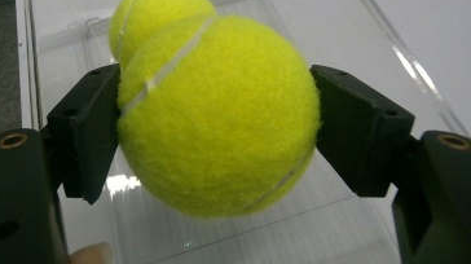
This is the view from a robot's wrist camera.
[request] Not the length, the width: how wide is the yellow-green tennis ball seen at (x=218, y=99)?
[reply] About 65 millimeters
